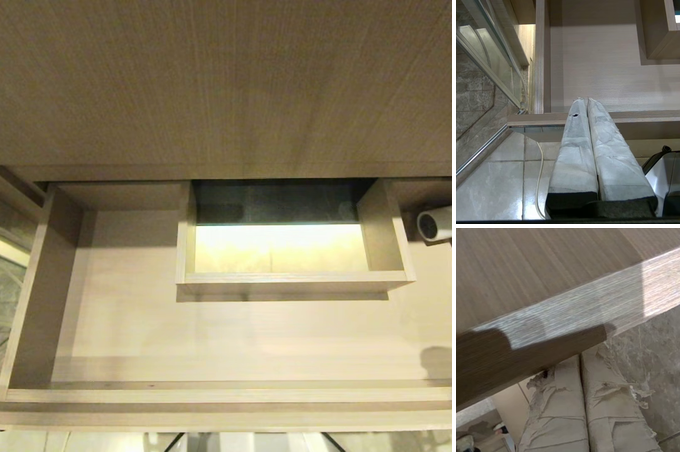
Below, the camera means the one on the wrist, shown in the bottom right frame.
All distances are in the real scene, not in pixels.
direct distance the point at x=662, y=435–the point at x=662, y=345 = 7.4 inches
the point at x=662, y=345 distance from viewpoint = 17.2 inches
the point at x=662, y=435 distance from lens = 20.7 inches
